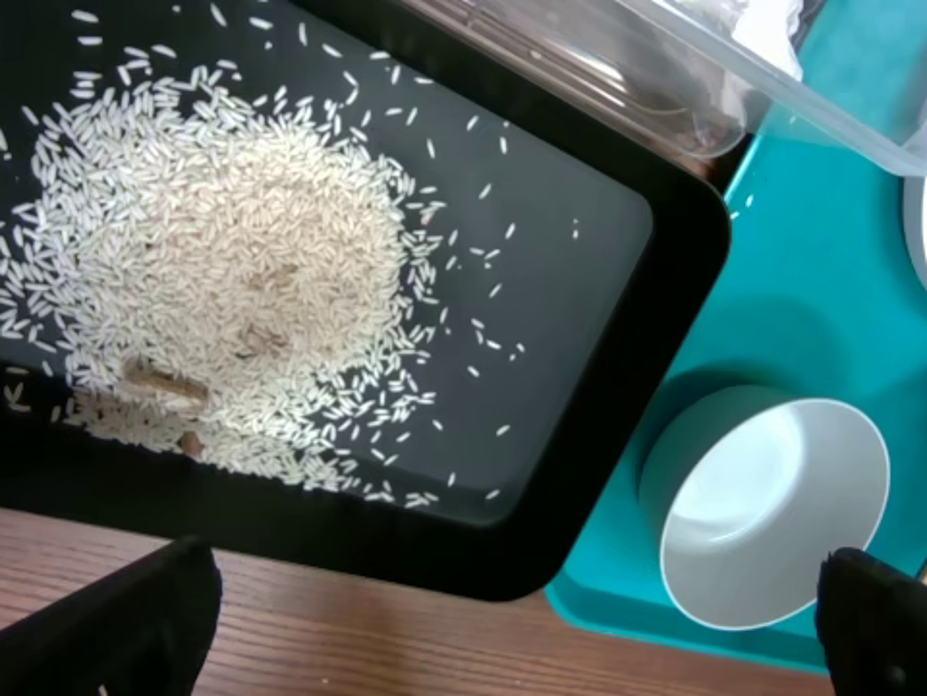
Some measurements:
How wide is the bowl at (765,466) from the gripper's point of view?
About 0.118 m

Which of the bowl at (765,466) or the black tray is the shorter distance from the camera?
The black tray

